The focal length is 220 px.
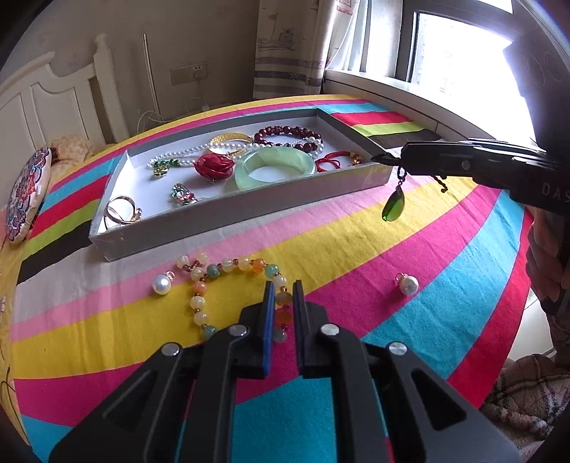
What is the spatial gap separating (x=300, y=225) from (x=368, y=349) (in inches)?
4.61

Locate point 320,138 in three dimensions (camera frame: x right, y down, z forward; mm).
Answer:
(46, -123, 261)

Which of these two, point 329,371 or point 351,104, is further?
point 351,104

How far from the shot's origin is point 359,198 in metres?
0.20

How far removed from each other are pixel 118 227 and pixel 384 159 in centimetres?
19.3

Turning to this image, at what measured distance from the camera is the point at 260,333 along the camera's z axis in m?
0.08

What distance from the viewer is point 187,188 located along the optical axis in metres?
0.21

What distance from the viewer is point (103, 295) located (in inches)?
4.95

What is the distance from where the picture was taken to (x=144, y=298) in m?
0.13

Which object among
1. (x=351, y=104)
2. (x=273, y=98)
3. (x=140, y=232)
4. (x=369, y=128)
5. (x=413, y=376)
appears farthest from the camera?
(x=273, y=98)

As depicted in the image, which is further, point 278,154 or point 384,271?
point 278,154

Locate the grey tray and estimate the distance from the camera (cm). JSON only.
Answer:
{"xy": [249, 205], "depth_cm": 16.7}

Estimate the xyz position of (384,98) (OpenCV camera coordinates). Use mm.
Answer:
(262, -356, 452)

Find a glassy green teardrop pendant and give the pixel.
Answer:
(393,206)

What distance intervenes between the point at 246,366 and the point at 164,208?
0.17 m

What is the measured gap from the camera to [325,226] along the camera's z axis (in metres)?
0.18

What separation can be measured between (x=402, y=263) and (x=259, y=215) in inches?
4.77

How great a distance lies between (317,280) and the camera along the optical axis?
144mm

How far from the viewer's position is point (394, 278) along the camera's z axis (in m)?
0.14
